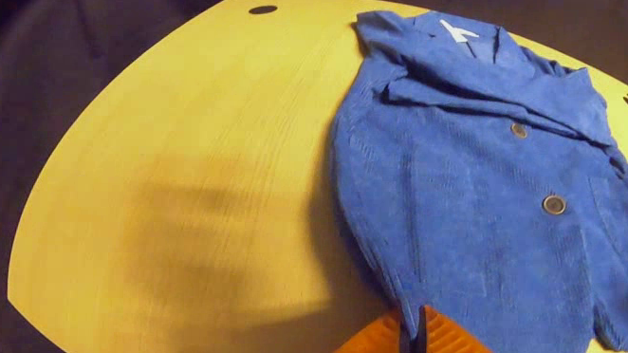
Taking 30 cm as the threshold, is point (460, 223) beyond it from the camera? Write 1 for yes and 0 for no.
0
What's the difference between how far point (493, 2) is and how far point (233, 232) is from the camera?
22.1 cm
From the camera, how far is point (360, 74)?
31.8 cm
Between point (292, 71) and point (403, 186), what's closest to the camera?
point (403, 186)
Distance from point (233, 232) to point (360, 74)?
22.7 cm
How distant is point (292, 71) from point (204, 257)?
25.1 cm
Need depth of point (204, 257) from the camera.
20.0 cm
